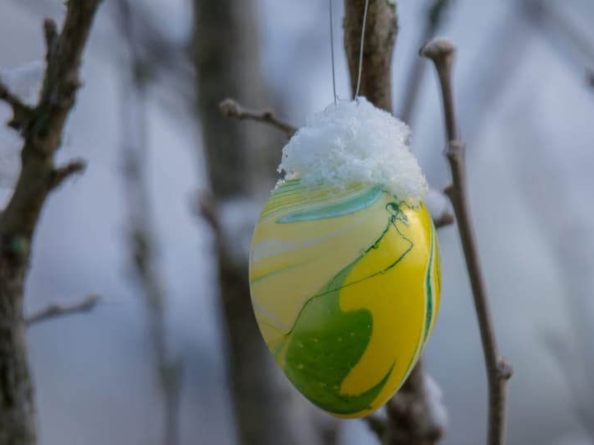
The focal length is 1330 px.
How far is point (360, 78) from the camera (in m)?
0.310
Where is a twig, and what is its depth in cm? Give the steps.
Location: (255, 115)
Endpoints: (220, 104), (297, 129)
Size in the image = sqrt((297 - 220)^2 + (129 - 104)^2) = 81 px
Real size ≈ 1.9 cm
Depth = focal length * real size / size in the image = 1330 * 1.9 / 81 = 31.2 cm
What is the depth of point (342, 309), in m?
0.283
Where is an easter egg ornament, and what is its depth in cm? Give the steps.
Location: (346, 260)
Endpoints: (341, 416), (351, 102)
Size in the image = sqrt((351 - 341)^2 + (416 - 102)^2) = 314 px
Real size ≈ 6.8 cm
Depth = focal length * real size / size in the image = 1330 * 6.8 / 314 = 28.8 cm
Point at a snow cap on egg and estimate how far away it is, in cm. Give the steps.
Location: (355, 152)
Endpoints: (290, 140), (417, 163)
Size in the image = sqrt((417 - 290)^2 + (163 - 140)^2) = 129 px
Real size ≈ 2.8 cm
Depth = focal length * real size / size in the image = 1330 * 2.8 / 129 = 28.9 cm
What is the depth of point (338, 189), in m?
0.289
